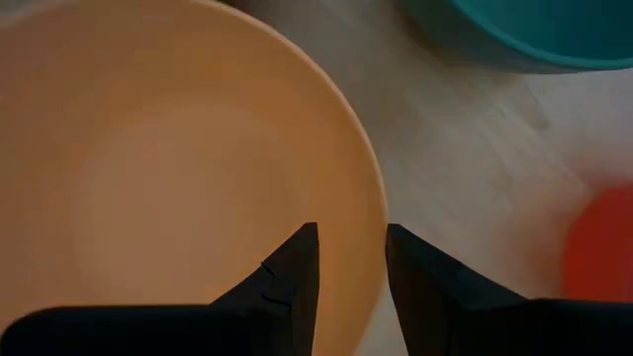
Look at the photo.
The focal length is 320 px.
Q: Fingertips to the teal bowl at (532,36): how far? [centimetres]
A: 15.6 centimetres.
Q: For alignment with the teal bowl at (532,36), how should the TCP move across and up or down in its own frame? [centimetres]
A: Right: 10.5 centimetres and up: 6.8 centimetres.
